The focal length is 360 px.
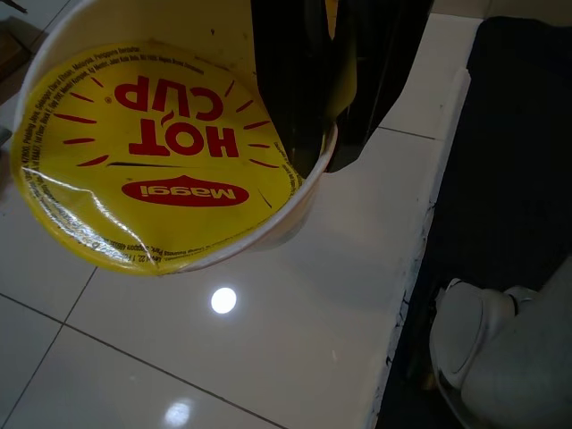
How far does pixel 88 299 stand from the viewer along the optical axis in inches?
29.55

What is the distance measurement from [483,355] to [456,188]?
0.418 meters

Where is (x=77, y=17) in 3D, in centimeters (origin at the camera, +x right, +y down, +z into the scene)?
(-5.9, -5.7, 9.9)

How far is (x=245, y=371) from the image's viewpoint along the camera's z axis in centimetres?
62.6

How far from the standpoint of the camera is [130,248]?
0.087 m

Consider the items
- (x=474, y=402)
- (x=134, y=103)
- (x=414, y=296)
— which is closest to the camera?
(x=134, y=103)

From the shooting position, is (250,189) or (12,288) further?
(12,288)

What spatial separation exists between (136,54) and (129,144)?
32 millimetres

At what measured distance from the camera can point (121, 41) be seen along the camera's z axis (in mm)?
113

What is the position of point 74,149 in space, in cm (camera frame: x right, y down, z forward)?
(-6.0, -2.0, 10.0)

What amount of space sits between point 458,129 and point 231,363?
0.627 meters

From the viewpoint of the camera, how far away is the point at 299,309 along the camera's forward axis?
64.7cm

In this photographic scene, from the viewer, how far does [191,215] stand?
10.2cm

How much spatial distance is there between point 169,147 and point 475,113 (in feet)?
2.460

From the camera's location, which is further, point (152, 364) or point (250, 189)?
point (152, 364)

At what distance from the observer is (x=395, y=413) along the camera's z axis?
535mm

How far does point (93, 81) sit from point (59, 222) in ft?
0.160

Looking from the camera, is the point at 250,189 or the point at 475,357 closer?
the point at 250,189

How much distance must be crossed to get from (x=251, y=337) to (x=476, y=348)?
419 millimetres

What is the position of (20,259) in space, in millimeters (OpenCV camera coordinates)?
(-620, 91, 819)

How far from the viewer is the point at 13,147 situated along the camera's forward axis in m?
0.092

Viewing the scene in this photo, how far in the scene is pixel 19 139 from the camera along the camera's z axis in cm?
9.3

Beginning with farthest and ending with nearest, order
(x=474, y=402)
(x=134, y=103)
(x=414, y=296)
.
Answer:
(x=414, y=296) > (x=474, y=402) > (x=134, y=103)
